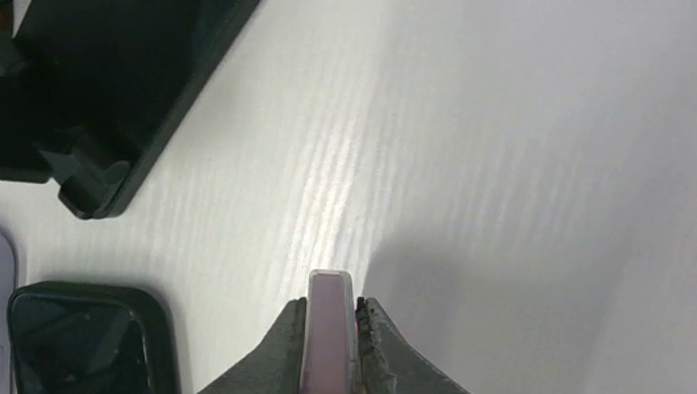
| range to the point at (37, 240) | 0.224 meters |
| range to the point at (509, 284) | 0.157 meters |
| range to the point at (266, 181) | 0.182 meters |
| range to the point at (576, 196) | 0.149 meters |
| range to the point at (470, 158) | 0.158 meters |
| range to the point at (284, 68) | 0.176 meters |
